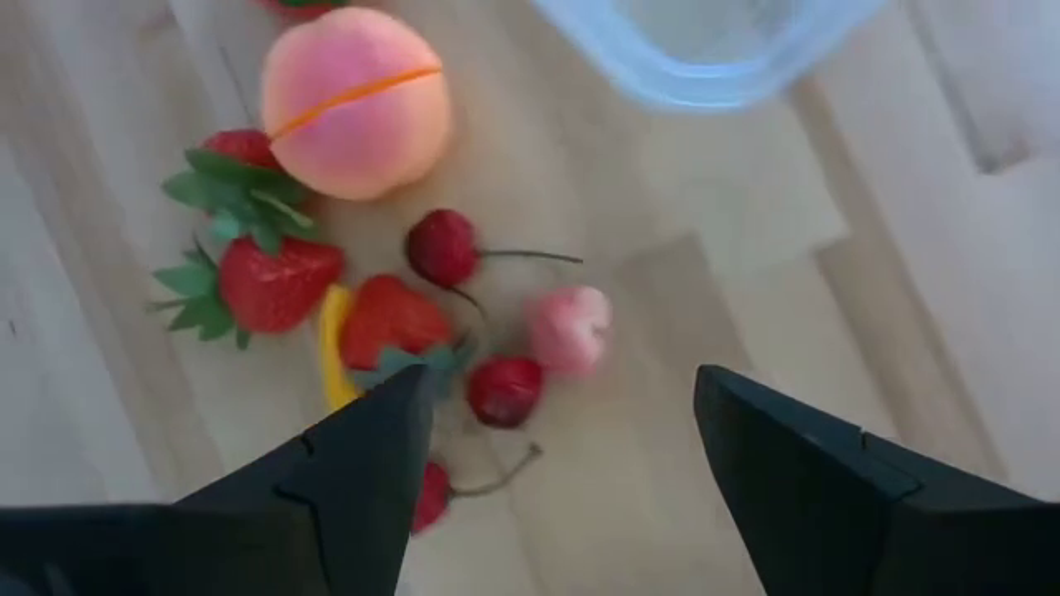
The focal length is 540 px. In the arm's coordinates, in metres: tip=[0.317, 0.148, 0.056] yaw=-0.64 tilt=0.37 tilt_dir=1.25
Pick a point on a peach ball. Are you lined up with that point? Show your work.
Peach ball: at (358, 108)
Going straight down, the gripper lands at: (585, 357)
Offset right in the image ≈ -0.057 m
Offset up in the image ≈ 0.066 m
Image right, in the arm's axes = (cos(yaw), sin(yaw)) = (cos(-0.64), sin(-0.64)) = (0.802, -0.597)
Image up, in the arm's axes = (-sin(yaw), cos(yaw)) = (0.597, 0.802)
Move = offset right × image right + offset up × image up = -0.057 × (0.802, -0.597) + 0.066 × (0.597, 0.802) = (-0.006, 0.087) m
Goal = tip + move = (0.317, 0.148) + (-0.006, 0.087) = (0.311, 0.235) m
Length of the move = √((-0.006)² + 0.087²) = 0.087 m
Lined up (within 0.02 m)? 0.087 ≥ 0.02, so no
